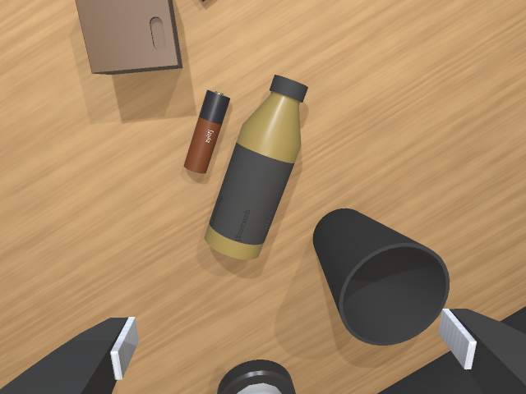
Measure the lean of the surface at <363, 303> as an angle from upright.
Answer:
7°
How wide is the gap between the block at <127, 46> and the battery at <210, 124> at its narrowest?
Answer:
2.6 cm
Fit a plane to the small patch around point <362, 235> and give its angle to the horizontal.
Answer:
83°
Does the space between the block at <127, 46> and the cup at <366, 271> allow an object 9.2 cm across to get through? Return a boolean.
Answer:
True
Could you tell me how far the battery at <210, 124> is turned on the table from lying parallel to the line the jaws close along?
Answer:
69°
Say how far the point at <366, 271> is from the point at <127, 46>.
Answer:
29.0 cm
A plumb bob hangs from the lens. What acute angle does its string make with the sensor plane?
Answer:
70°
